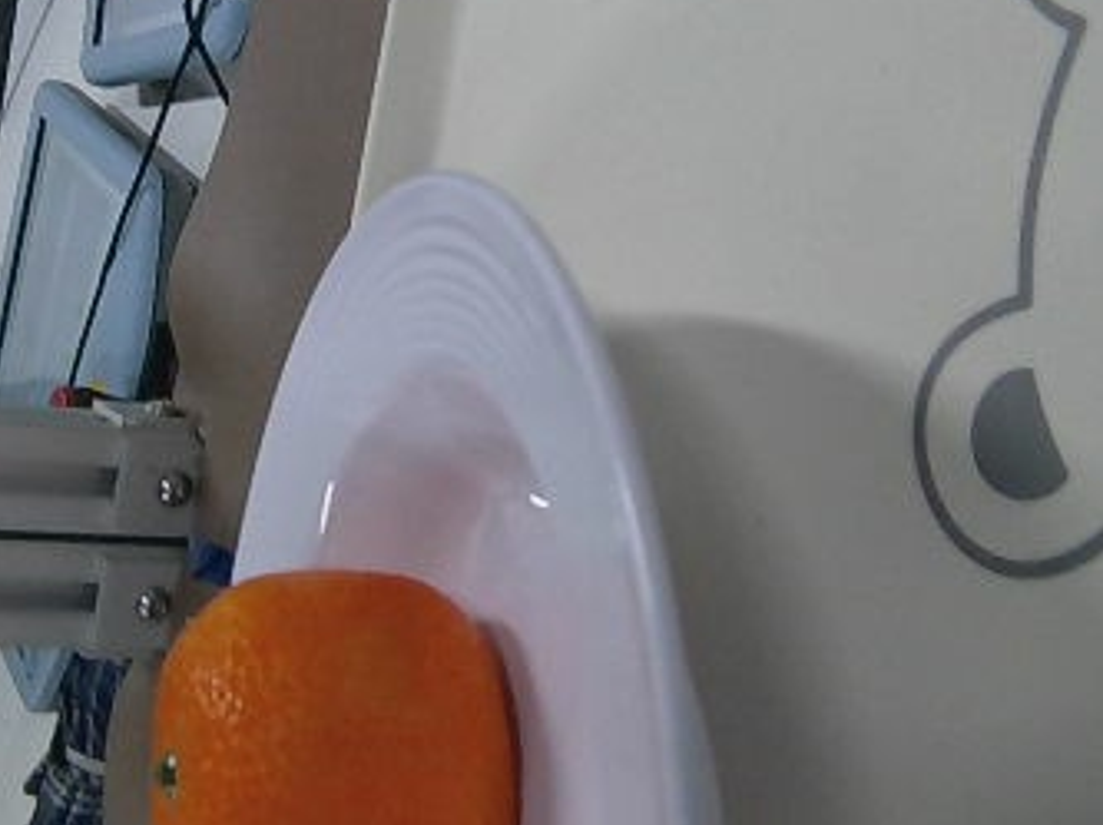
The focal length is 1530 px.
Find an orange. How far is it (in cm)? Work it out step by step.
Location: (336, 800)
Edge pixels: (154, 775), (518, 775)
Size in pixels = 518 - 154 = 364 px
True size: about 5.2 cm
Distance from the camera = focal length * true size / size in pixels = 1530 * 5.2 / 364 = 21.9 cm
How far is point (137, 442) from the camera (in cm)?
41.3
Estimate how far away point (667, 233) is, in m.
0.260
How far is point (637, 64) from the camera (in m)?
0.272
